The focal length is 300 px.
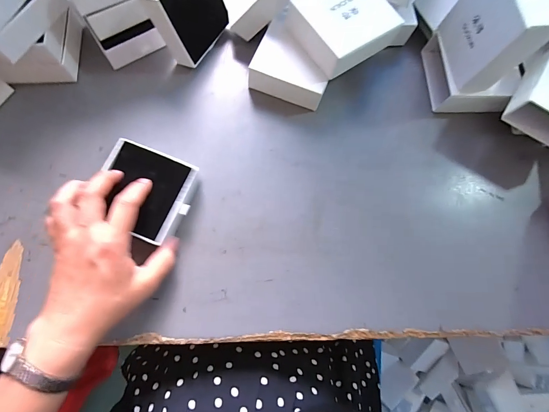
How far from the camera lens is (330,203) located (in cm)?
35.0

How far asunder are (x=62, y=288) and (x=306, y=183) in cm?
25.6

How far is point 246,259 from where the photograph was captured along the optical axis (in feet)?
1.067

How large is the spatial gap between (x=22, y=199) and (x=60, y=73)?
0.153 metres

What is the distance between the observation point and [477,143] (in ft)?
1.246

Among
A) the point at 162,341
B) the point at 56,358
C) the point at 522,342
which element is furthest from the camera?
the point at 522,342

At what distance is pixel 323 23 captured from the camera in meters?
0.315

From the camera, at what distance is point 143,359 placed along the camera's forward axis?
0.405 metres

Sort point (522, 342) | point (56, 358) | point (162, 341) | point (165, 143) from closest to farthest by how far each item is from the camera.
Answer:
point (56, 358)
point (162, 341)
point (165, 143)
point (522, 342)

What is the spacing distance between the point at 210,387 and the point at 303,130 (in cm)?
30.5

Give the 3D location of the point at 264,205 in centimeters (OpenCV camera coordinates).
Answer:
(-1.3, -0.1, 33.9)

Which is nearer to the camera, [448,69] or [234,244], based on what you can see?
[234,244]

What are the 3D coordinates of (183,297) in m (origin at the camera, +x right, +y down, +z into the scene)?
(-0.095, 0.095, 0.311)

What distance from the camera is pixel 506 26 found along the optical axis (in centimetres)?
28.6

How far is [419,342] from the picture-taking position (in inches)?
29.23

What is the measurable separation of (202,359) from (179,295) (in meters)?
0.097

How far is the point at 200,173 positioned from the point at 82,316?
0.176 m

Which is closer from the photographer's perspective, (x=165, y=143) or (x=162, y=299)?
(x=162, y=299)

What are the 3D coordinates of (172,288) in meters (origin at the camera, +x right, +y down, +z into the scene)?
(-0.107, 0.086, 0.312)

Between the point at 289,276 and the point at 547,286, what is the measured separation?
11.68 inches

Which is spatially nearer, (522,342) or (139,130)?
(139,130)

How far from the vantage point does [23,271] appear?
11.96 inches

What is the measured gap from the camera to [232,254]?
0.325m
